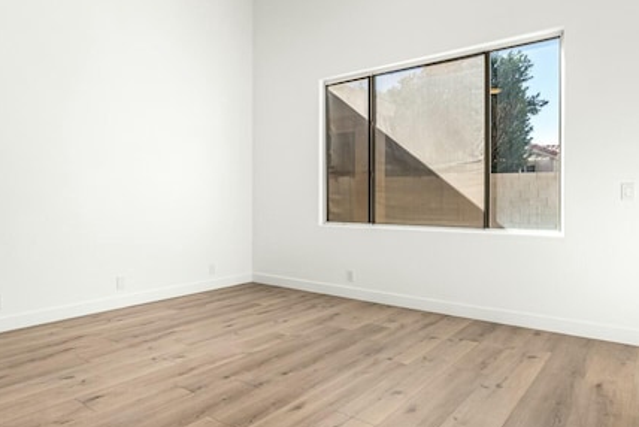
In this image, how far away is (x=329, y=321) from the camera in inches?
168

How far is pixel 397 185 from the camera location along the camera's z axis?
5.08 metres

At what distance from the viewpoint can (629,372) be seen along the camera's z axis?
3.14 m

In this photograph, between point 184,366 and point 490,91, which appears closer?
point 184,366

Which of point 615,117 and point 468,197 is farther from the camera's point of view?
point 468,197

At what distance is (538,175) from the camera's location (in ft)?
13.7

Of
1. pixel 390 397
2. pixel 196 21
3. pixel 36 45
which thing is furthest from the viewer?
pixel 196 21

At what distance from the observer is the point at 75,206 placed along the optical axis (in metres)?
4.22

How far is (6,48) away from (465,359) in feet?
14.2

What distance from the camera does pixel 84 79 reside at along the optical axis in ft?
13.9

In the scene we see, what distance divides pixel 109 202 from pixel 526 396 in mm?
3876

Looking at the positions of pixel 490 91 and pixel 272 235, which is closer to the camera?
pixel 490 91

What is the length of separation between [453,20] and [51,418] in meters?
4.43

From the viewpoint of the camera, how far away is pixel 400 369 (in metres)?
3.13

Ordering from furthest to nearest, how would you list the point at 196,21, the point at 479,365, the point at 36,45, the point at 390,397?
the point at 196,21
the point at 36,45
the point at 479,365
the point at 390,397

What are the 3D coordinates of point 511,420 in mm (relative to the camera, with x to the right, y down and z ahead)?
(983, 1064, 2446)

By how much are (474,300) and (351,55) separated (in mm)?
2898

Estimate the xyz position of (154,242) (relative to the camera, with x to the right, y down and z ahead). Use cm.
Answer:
(-178, 31, 490)

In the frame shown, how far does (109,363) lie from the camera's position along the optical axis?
3.14m

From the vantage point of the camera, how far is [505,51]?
432cm

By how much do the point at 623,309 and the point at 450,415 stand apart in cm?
209

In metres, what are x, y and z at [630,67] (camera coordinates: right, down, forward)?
(2.37, -1.11, 3.61)

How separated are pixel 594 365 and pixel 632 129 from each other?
1.80 metres
